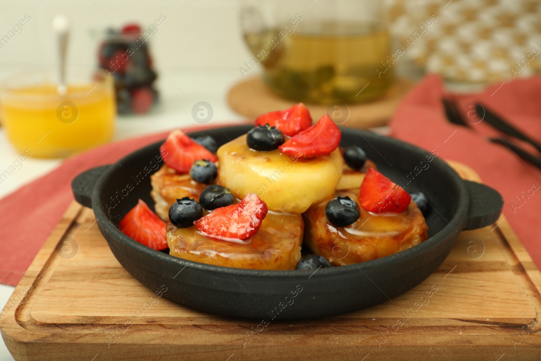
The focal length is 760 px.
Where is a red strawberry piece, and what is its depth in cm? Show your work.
Pixel: (234, 220)
Opposite edges: (200, 231), (267, 208)
Apparent size = √((267 - 200)² + (231 - 208)²) = 71 px
Real size ≈ 3.7 cm
Distance = focal length × real size / apparent size = 760 × 3.7 / 71 = 39.6 cm
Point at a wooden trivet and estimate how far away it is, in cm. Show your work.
Pixel: (359, 113)
Opposite edges: (228, 100), (395, 106)
Apparent size = √((395 - 228)² + (106 - 100)²) = 167 px
Real size ≈ 15.8 cm
Distance = focal length × real size / apparent size = 760 × 15.8 / 167 = 71.9 cm
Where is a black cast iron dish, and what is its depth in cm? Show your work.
Pixel: (289, 285)
Opposite edges: (108, 242), (497, 216)
Apparent size = √((497 - 108)² + (242 - 216)²) = 390 px
Real size ≈ 19.3 cm
Distance = focal length × real size / apparent size = 760 × 19.3 / 390 = 37.6 cm
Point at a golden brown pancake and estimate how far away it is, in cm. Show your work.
Pixel: (245, 252)
Opposite edges: (170, 249), (302, 242)
Apparent size = √((302 - 170)² + (249 - 242)²) = 132 px
Real size ≈ 6.7 cm
Distance = focal length × real size / apparent size = 760 × 6.7 / 132 = 38.6 cm
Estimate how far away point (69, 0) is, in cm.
81.8
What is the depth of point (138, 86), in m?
0.718
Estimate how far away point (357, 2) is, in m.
0.673
